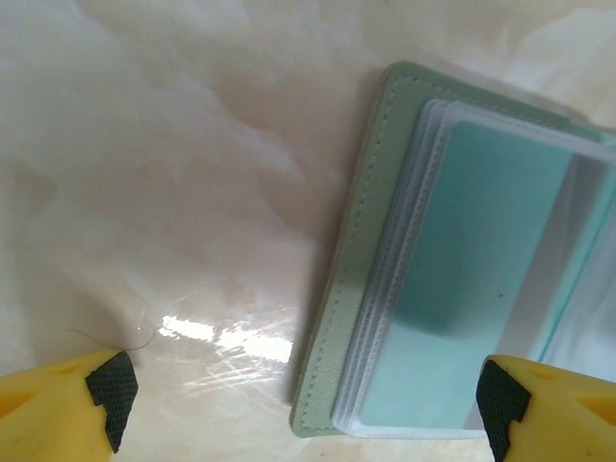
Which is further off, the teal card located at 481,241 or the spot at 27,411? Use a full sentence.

Between the teal card located at 481,241 and the spot at 27,411, the object deeper in the scene is the teal card located at 481,241.

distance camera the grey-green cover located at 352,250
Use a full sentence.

The grey-green cover located at 352,250 is at a depth of 10.2 centimeters.

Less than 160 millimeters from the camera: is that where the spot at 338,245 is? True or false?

True

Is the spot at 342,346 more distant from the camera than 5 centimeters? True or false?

True

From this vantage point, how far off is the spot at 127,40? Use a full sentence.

The depth of the spot at 127,40 is 7.8 centimeters.

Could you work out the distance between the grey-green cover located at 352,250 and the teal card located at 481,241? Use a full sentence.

A string stretched from the grey-green cover located at 352,250 to the teal card located at 481,241 would measure 3.5 centimeters.

